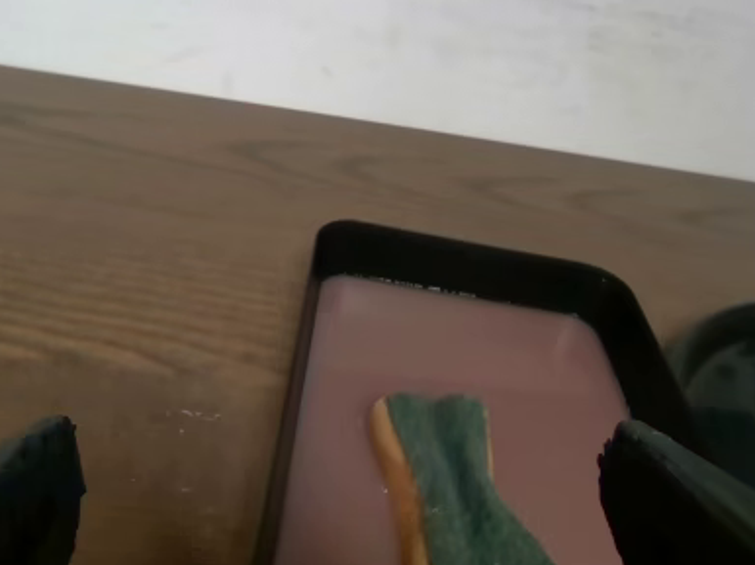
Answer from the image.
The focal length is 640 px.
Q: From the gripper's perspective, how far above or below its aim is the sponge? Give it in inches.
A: down: 5.1 inches
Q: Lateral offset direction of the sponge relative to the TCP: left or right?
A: right
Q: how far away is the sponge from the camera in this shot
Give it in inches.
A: 9.0 inches
